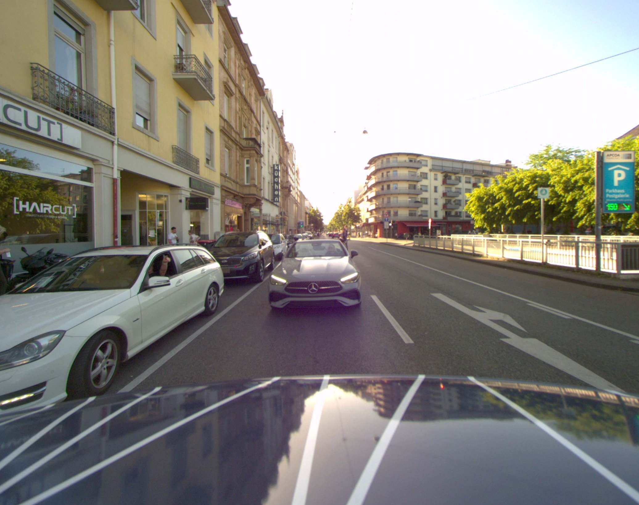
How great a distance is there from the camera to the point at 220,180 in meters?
17.9

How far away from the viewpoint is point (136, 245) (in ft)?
40.9

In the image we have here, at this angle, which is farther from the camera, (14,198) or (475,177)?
(475,177)

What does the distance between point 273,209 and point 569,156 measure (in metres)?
42.9

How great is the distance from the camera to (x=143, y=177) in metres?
10.4

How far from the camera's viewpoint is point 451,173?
63.6 metres

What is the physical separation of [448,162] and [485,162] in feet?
60.6

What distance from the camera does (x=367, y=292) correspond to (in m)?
7.72

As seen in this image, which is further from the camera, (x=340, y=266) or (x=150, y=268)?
(x=340, y=266)

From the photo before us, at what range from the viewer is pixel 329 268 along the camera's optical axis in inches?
233

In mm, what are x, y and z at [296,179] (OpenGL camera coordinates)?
(-5266, 17426, -66252)

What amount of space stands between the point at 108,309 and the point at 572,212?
30.2m

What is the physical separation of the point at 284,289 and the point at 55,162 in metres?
7.20

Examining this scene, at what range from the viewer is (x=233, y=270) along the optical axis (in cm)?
834

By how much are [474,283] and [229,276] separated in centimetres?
757

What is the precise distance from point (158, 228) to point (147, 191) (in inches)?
106

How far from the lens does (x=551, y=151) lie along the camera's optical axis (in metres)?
40.7

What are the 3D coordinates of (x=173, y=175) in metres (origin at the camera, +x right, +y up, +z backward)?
(-6.44, 3.43, -12.45)

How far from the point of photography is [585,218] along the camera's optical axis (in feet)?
67.5

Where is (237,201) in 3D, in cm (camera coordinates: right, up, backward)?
(-611, 386, -2114)

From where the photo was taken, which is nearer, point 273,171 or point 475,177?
point 273,171

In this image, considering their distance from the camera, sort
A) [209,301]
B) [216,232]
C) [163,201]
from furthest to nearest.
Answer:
[216,232] → [163,201] → [209,301]

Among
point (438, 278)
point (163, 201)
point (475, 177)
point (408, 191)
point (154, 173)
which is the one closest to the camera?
point (438, 278)
